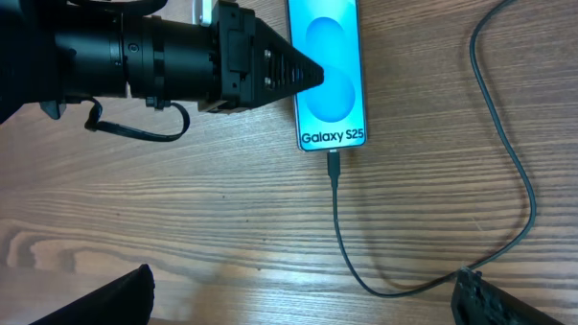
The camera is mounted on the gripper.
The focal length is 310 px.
- Looking at this frame, should the TCP go left to align with the phone?
- no
- How far forward along the gripper's pointing direction does the phone sit relative to the gripper's fingertips? [meters] Roughly is fine.
- approx. 0.25m
- Vertical offset of the phone w.r.t. gripper axis, gripper frame. [meters] Roughly is fine.
- 0.08m up
